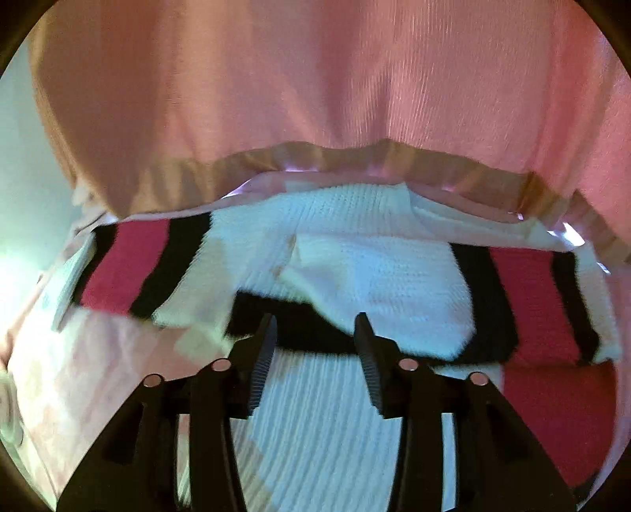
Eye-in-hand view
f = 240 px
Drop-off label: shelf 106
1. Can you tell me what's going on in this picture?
A gripper is positioned over a partly folded knit sweater lying on a light fabric surface, with pink fabric hanging behind it.
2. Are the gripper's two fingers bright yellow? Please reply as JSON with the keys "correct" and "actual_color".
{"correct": false, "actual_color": "black"}
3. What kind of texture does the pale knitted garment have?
Ribbed knit
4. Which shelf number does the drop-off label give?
Shelf 106
5. Which is more close to camera, the point at <185, 345> or the point at <183, 210>?
The point at <185, 345>
